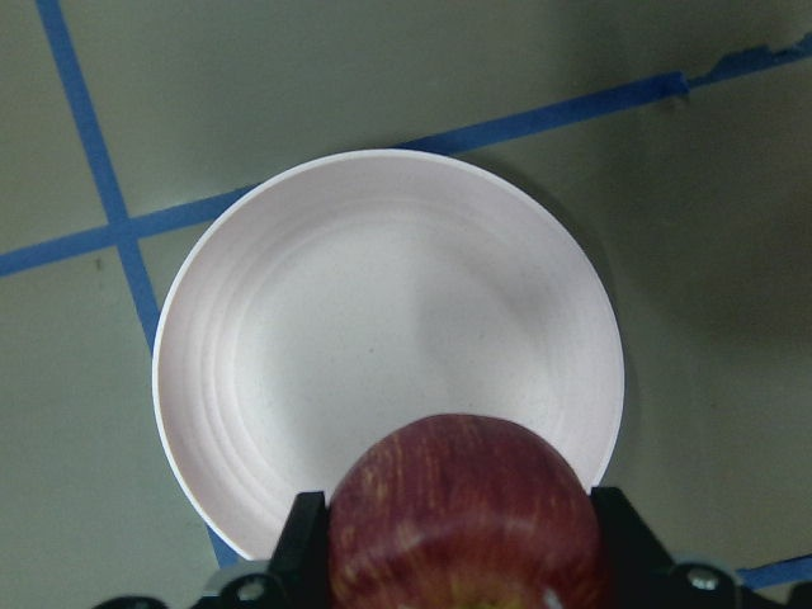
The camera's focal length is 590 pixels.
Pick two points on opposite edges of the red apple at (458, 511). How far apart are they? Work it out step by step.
Real span ~ 5.9 cm
Edges: (330, 511), (593, 511)
Apparent span = 593 - 330 = 263 px
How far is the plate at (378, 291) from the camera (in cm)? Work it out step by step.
Real span ~ 19.4 cm
Edges: (153, 387), (603, 290)
Apparent span = sqrt((603 - 153)**2 + (387 - 290)**2) = 460 px
Distance = focal length * real span / apparent span = 590 * 19.4 / 460 = 24.9 cm
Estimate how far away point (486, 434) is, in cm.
13.8
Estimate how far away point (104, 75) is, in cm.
25.8
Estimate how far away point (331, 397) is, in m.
0.273
